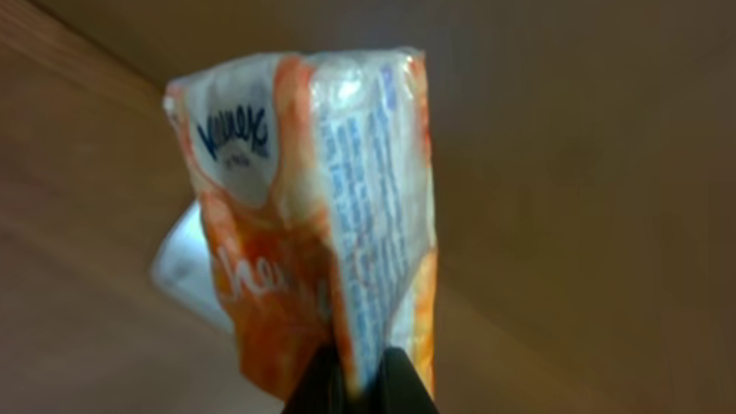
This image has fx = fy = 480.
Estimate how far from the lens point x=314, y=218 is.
It's about 8.6cm away.
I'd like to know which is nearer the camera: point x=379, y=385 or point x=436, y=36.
Going with point x=379, y=385.
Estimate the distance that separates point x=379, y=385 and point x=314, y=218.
The distance is about 3.1cm.
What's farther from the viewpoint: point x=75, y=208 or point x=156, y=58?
Point x=156, y=58 sits farther back.
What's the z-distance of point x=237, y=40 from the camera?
It's roughly 36.8cm from the lens.
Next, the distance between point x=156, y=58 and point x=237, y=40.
Approximately 9.6cm.
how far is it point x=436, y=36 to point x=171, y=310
About 25.7cm apart.
